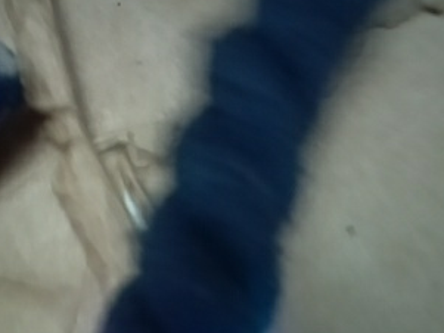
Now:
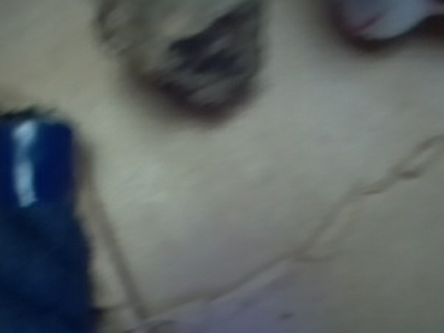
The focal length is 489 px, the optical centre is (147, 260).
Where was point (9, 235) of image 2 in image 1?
moved
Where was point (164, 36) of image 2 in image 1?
out of view
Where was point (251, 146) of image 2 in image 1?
out of view
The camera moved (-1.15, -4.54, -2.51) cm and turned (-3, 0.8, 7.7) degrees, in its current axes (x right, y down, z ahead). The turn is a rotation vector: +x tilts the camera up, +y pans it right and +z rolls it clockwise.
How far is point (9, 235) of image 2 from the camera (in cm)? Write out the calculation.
In image 1: it moved, so can't triangulate
Depth by eye ≈ 7.5 cm
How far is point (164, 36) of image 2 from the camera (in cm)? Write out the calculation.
In image 1: out of view, so can't triangulate
Depth by eye ≈ 6.2 cm
